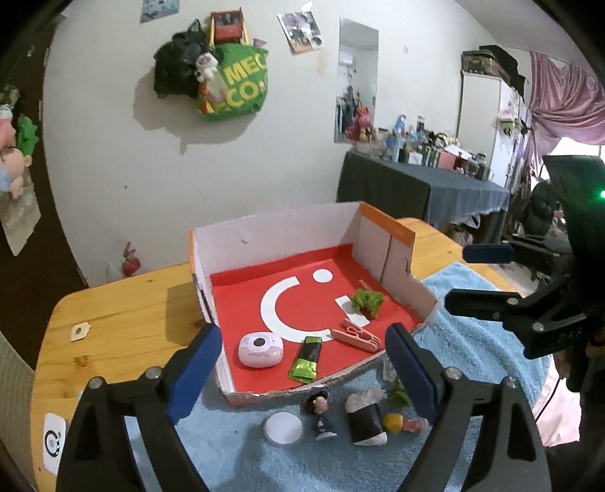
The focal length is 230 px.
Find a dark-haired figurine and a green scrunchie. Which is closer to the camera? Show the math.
Dark-haired figurine: pixel (321, 413), depth ≈ 19.6 cm
Green scrunchie: pixel (367, 301), depth ≈ 30.5 cm
Compare the depths: 19.6 < 30.5
Answer: dark-haired figurine
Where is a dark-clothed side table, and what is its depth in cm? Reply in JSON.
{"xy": [416, 189], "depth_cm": 89.4}
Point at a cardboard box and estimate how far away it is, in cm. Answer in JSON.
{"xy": [272, 235], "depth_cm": 35.3}
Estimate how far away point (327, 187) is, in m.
1.431
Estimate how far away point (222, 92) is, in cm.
77.0
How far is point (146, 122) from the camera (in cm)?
79.1
